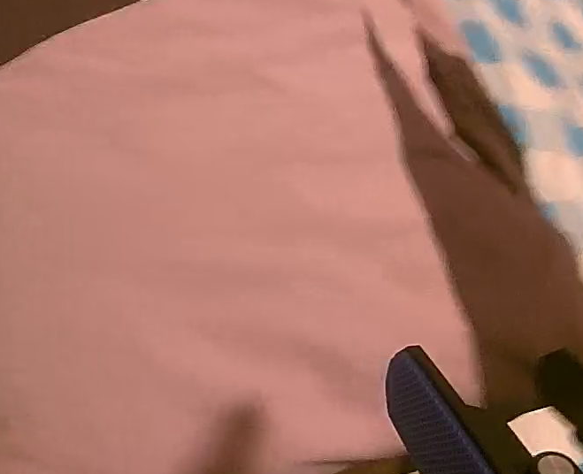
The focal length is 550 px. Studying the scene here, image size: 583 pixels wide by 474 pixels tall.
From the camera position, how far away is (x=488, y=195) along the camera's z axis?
221mm

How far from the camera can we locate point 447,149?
22.3 cm

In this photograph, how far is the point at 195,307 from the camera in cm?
16.9

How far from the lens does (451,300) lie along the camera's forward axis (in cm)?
19.2

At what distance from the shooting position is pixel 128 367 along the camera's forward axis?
16.2 centimetres

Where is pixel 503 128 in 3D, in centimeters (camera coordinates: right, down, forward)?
(12.5, -5.9, 29.3)

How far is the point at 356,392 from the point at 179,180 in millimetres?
93

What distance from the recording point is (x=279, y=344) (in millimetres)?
172

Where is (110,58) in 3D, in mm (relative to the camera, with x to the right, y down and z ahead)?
(-67, -68, 189)

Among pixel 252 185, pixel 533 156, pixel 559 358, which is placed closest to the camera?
pixel 559 358

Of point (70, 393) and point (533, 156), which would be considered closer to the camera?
point (70, 393)

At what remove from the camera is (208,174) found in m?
0.181

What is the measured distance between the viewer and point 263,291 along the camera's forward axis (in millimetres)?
175

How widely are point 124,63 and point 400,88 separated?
0.113 metres

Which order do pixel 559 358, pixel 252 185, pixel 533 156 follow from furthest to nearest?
pixel 533 156 > pixel 252 185 > pixel 559 358

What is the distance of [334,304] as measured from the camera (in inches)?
7.07

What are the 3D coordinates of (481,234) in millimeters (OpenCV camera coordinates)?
(76, 0, 207)

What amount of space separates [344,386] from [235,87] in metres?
0.111

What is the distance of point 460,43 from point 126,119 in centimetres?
25.0

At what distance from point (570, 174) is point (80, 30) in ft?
1.523

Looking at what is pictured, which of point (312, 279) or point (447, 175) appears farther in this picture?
point (447, 175)

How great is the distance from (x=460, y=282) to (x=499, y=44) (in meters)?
0.467
